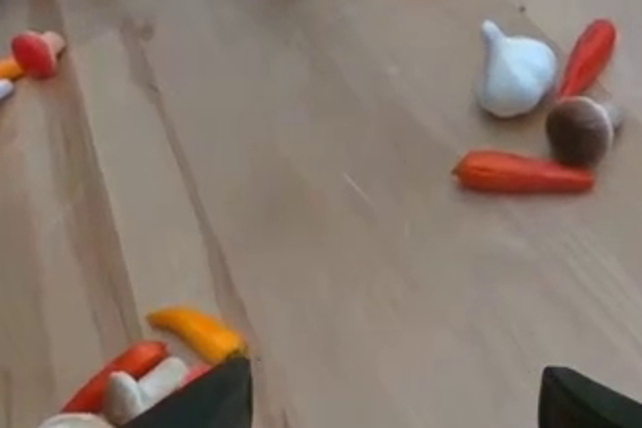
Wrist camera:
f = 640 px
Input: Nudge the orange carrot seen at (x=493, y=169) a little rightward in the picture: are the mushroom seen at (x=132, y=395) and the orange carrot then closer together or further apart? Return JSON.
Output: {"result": "further apart"}
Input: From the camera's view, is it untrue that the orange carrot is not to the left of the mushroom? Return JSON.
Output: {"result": "no"}
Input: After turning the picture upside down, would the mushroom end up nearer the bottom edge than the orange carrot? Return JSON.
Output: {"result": "no"}
